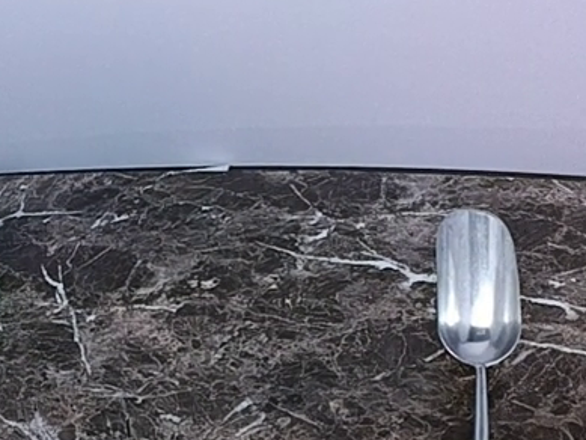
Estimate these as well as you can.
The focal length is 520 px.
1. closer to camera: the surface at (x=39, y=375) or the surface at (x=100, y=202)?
surface at (x=39, y=375)
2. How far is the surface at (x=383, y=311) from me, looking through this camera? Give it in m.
0.385
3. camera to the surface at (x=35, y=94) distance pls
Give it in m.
0.606
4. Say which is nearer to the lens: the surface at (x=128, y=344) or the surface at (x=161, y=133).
surface at (x=128, y=344)
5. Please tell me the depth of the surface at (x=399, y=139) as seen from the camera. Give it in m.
0.537
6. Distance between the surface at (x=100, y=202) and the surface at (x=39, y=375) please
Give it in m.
0.241
